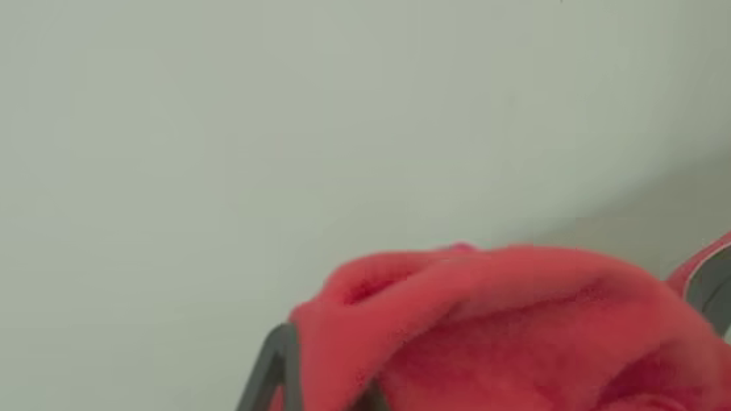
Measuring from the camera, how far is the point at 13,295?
480 mm

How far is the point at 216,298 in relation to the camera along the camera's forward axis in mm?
604

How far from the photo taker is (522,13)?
76.1 cm

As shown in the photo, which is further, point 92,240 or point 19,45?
point 92,240

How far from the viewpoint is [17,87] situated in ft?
1.46

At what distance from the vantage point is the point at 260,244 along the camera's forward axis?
2.030ft

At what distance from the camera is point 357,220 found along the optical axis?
690 mm

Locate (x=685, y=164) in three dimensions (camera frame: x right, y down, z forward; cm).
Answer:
(55.1, -7.1, 114.0)

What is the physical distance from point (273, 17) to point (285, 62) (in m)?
0.04

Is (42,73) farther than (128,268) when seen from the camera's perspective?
No

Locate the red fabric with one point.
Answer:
(534, 390)

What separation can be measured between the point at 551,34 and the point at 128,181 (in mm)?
539

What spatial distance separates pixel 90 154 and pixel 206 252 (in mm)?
141

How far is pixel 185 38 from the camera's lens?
0.51m

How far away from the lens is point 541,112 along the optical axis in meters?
0.84

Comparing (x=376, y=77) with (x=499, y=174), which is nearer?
(x=376, y=77)

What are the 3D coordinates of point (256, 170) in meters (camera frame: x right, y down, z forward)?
(-0.099, -0.032, 0.592)

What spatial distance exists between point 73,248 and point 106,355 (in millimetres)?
107
